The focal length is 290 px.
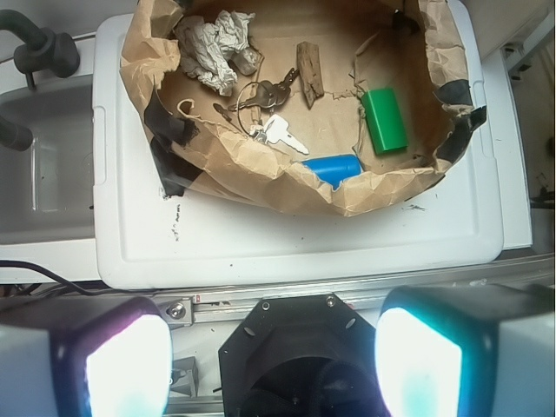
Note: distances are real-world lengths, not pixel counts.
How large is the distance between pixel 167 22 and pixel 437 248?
0.311m

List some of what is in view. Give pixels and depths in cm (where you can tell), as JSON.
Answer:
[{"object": "wood chip", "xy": [309, 73], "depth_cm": 28.1}, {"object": "keys", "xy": [266, 93], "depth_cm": 28.7}, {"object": "smooth green block", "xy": [383, 120], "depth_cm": 27.3}, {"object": "crumpled paper nest", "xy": [261, 169]}]

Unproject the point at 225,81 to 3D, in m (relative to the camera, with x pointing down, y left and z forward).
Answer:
(-0.127, 0.037, 0.273)

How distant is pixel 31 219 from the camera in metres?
0.306

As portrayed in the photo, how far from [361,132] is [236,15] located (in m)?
0.167

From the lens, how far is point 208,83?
0.278 m

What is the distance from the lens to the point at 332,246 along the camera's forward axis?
28.1 centimetres

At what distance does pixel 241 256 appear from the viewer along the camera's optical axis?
0.281 meters

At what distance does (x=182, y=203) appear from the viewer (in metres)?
0.285

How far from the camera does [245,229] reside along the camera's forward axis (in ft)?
0.928

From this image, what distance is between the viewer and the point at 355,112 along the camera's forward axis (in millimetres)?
287

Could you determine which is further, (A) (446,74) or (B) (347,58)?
(B) (347,58)

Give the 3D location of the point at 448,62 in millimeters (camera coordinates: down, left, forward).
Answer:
(-102, -124, 182)

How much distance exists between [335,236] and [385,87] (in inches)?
6.28

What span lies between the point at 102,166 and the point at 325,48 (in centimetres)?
26.1

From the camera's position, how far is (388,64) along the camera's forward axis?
285 millimetres

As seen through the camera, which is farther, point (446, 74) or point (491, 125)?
point (491, 125)
